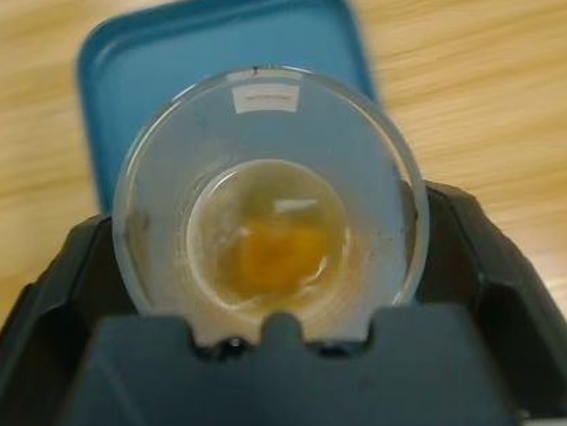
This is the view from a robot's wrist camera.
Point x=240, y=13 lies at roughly 10 in from the camera.
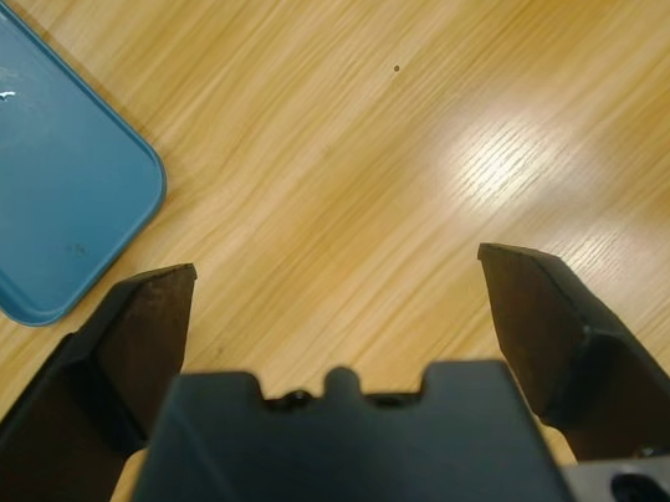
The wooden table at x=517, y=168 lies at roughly 10 in from the camera.
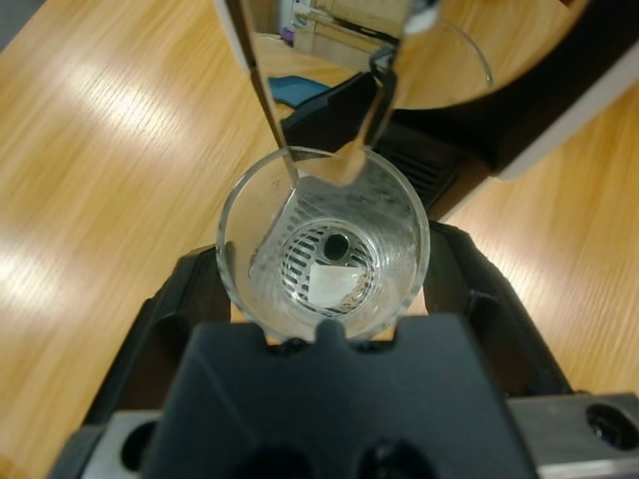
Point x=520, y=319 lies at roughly 3 in from the camera.
